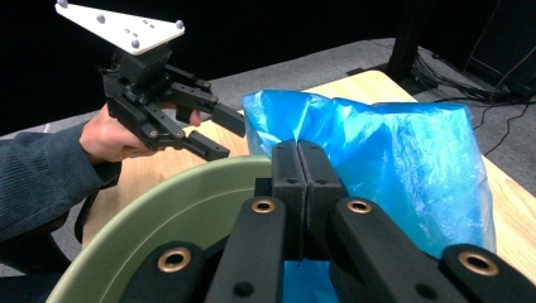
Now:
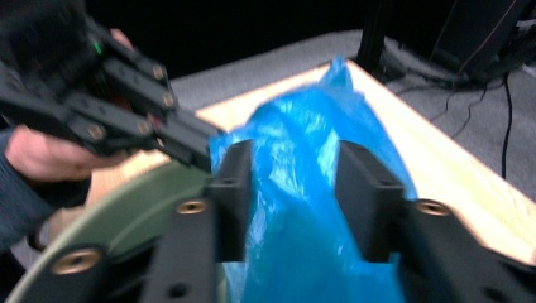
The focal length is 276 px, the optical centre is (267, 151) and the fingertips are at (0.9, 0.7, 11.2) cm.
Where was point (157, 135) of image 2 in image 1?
[186, 139]
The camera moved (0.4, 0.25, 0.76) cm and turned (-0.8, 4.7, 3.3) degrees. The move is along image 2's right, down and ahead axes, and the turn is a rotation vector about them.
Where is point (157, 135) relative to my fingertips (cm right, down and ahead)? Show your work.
Match in image 1: (186, 139)
Lens distortion: small
Corrected for the turn = (186, 139) rotated by (0.8, -4.7, -3.3) degrees = (160, 140)
Parallax in y = 140 - 135 = 5 px, too small to triangulate
Depth: about 14.6 cm
Right of the camera = (x - centre x) * depth / focal length = (157 - 267) * 14.6 / 276 = -5.8 cm
Down from the camera = (y - centre y) * depth / focal length = (135 - 151) * 14.6 / 276 = -0.8 cm
Offset = (right, down, depth) - fingertips = (-5.8, -0.8, 14.6) - (0.9, 0.7, 11.2) = (-6.7, -1.5, 3.4) cm
If I closed now, would that point be between the fingertips? no
